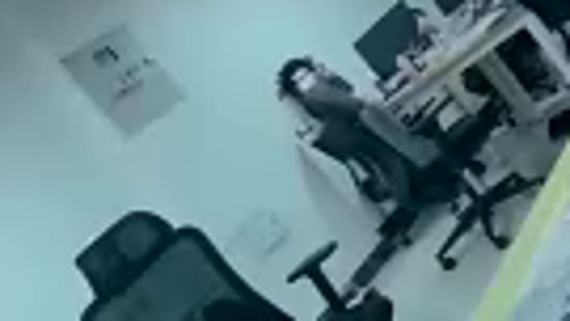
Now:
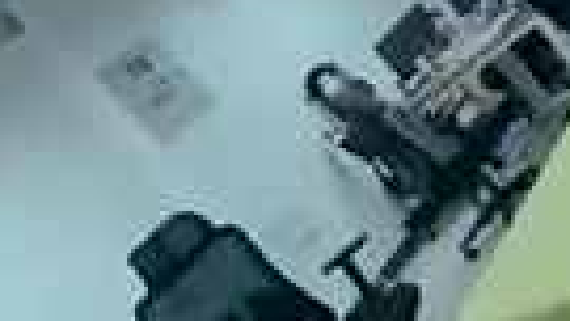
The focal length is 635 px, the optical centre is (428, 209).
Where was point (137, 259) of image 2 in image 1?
[85, 261]
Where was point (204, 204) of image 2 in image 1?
[163, 204]
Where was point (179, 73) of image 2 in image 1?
[147, 64]
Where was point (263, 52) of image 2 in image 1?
[237, 45]
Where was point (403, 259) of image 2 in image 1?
[375, 268]
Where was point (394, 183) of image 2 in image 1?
[369, 186]
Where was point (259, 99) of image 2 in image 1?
[229, 94]
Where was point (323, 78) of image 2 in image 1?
[297, 73]
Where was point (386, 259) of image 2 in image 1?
[357, 268]
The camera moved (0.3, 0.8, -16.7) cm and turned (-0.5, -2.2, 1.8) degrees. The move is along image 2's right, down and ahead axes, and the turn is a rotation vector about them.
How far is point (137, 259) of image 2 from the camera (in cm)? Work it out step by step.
Match in image 1: (85, 261)
Lens distortion: too large to triangulate
Estimated depth ~ 202.9 cm
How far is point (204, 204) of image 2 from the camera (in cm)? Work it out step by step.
Match in image 1: (163, 204)
Lens distortion: too large to triangulate
Estimated depth ~ 358.8 cm
